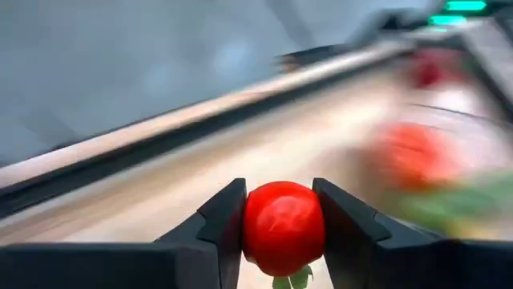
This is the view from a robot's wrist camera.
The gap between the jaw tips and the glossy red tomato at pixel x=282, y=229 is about 3 cm.
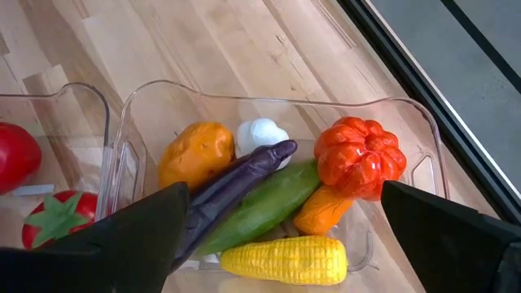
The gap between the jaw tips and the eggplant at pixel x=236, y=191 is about 12 cm.
